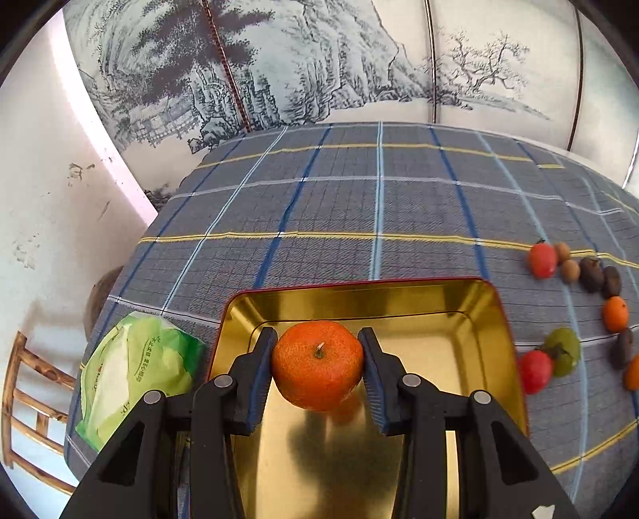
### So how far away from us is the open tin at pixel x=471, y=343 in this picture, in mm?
146 mm

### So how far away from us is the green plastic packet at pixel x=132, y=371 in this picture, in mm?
120 mm

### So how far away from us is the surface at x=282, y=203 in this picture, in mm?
293 mm

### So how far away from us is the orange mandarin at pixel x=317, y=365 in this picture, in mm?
88 mm

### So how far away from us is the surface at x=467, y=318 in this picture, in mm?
156 mm

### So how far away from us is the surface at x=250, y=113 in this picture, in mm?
524 mm

